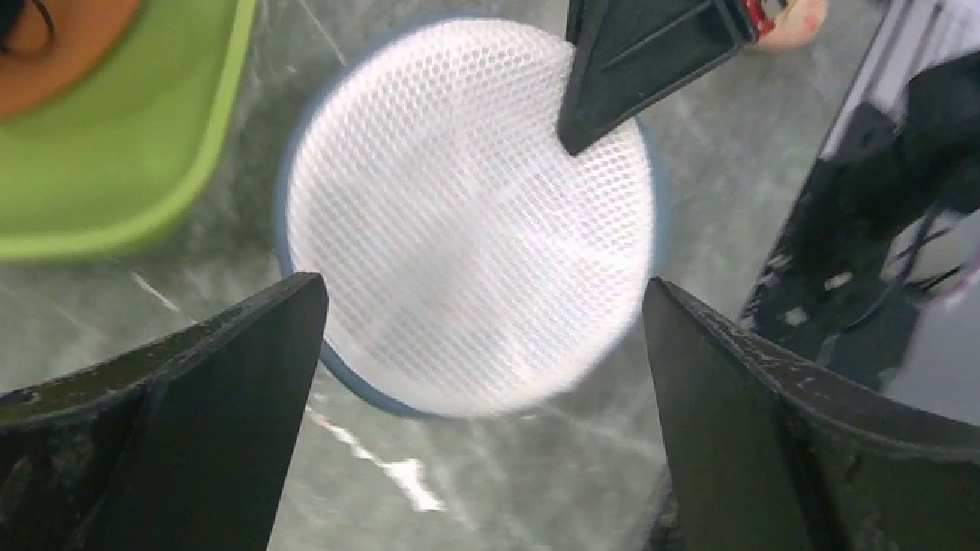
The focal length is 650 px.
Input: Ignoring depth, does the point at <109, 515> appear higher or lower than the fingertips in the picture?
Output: lower
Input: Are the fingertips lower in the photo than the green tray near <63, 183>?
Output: yes
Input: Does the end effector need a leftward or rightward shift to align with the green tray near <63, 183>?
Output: left
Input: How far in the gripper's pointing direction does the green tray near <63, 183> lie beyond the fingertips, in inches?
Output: 6 inches
